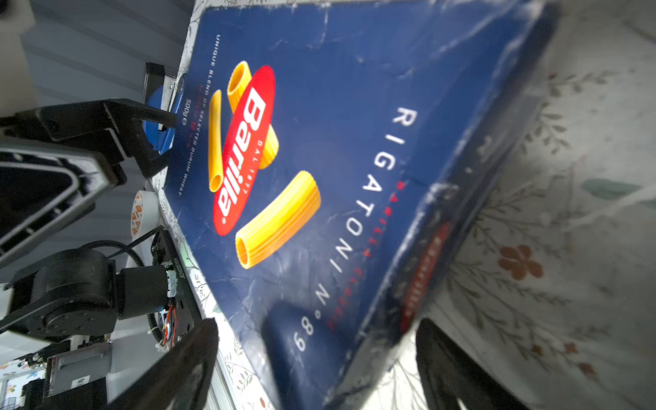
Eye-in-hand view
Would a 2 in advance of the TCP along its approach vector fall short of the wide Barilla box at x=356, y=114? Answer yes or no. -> no
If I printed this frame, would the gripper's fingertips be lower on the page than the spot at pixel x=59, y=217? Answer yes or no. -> Yes.
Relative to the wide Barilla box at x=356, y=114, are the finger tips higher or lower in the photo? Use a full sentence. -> The finger tips are lower in the photo.
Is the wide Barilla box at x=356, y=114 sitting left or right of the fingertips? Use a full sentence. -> To reach the wide Barilla box at x=356, y=114, the hand has to go right.
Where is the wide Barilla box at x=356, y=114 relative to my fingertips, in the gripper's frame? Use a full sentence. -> Measured from the fingertips in the tool frame, the wide Barilla box at x=356, y=114 lies 0.6 in right, 3.0 in up and 0.7 in forward.
